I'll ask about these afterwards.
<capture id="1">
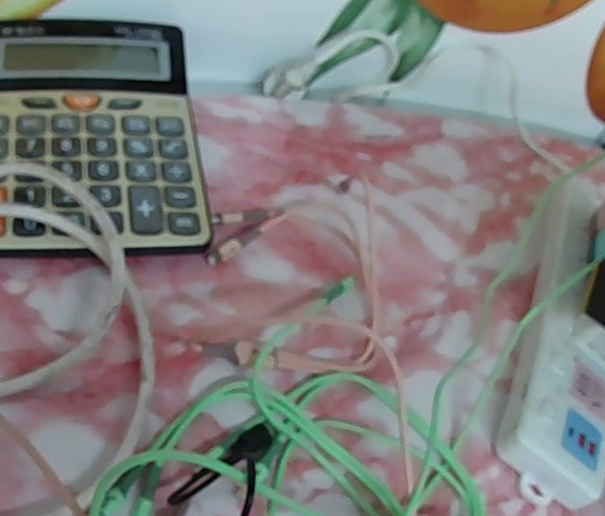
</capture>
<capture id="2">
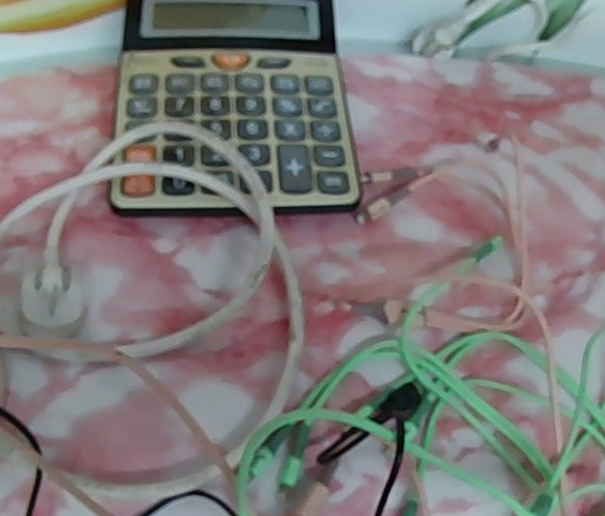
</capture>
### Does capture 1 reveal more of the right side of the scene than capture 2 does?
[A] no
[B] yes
B

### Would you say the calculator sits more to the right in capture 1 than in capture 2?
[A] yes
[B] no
B

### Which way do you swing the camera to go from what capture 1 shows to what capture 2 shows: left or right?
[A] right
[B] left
B

